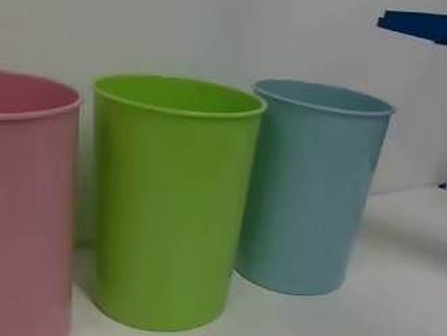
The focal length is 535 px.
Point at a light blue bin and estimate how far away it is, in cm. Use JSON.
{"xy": [310, 203], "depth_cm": 54.8}
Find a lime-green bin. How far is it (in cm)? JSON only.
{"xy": [170, 195], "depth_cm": 43.8}
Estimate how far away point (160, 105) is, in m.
0.55
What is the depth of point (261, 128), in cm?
53.7
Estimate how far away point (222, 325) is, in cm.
52.8
